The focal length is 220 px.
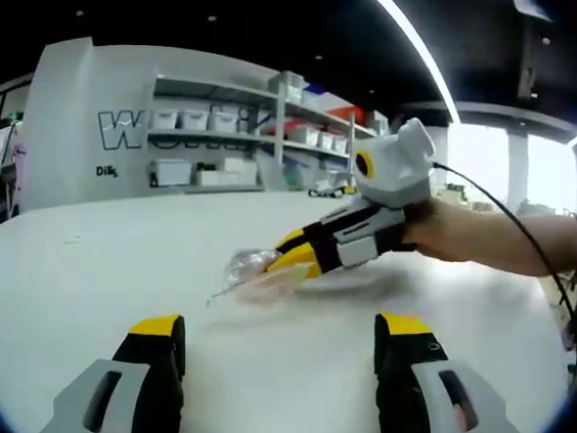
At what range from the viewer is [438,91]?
2986 mm

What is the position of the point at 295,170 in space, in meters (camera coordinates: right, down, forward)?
(0.094, -0.636, 2.947)

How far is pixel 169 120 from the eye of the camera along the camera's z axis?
5.954 feet

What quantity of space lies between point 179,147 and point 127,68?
1377 millimetres

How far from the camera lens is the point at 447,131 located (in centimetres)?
389.3

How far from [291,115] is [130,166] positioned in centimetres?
235.6

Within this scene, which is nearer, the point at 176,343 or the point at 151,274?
the point at 176,343

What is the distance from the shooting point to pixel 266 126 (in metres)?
2.845

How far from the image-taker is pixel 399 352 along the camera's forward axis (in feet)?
0.217

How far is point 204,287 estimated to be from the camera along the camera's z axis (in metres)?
0.200

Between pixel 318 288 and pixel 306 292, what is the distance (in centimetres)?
1.6

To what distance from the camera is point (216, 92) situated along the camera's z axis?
2.114 metres

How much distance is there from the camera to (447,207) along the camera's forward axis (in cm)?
18.8

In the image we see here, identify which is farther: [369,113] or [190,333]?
[369,113]

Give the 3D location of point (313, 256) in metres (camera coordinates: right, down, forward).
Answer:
(0.022, 0.034, 0.184)

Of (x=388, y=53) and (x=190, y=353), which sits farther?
(x=388, y=53)

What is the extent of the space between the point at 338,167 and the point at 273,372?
3.974 metres
